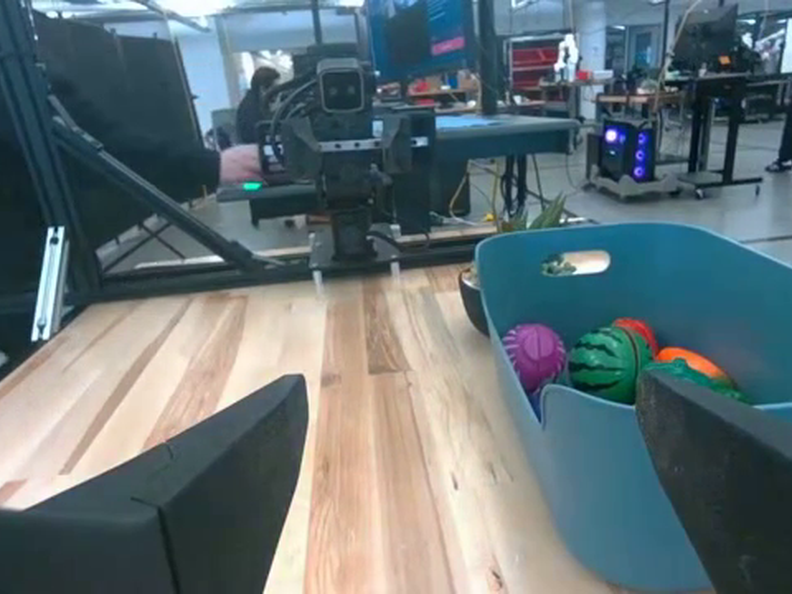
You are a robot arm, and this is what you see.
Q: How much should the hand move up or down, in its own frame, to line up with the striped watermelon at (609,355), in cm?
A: 11.5 cm down
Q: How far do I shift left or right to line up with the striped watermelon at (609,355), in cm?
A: 12.2 cm to the right
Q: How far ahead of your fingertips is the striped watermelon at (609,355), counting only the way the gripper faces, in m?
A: 0.250 m
